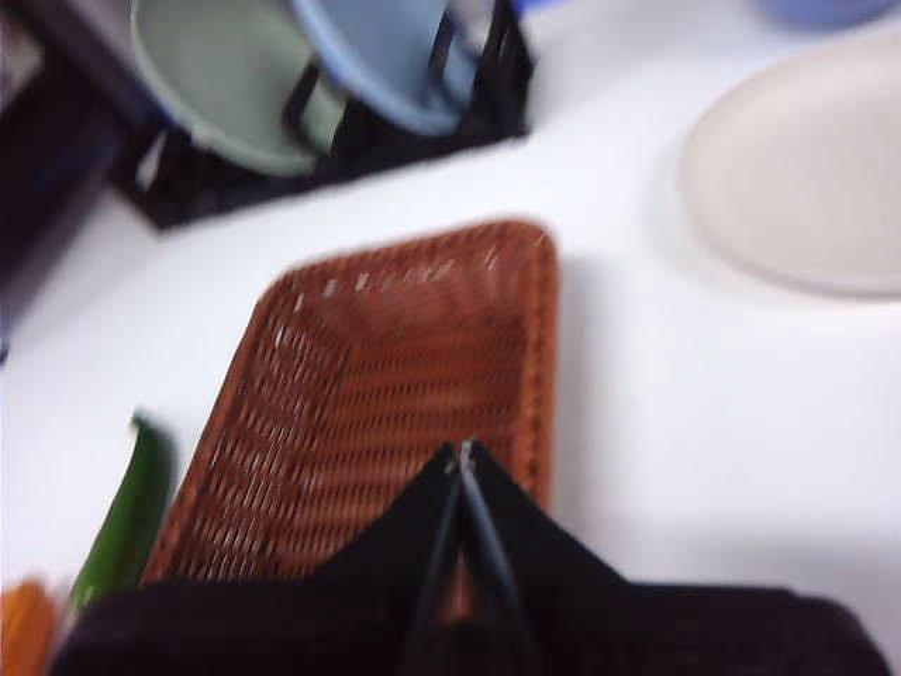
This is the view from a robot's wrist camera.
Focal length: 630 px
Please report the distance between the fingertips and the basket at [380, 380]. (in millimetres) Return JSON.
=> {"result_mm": 258}
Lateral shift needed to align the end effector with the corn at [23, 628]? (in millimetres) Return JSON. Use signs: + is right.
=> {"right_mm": -241}
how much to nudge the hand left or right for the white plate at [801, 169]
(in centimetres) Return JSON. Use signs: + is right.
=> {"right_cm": 19.8}
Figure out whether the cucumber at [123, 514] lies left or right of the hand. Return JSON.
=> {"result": "left"}
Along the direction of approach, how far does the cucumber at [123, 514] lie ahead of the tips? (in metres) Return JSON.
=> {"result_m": 0.190}
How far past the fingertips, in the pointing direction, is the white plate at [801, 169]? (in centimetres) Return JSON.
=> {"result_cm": 26.5}
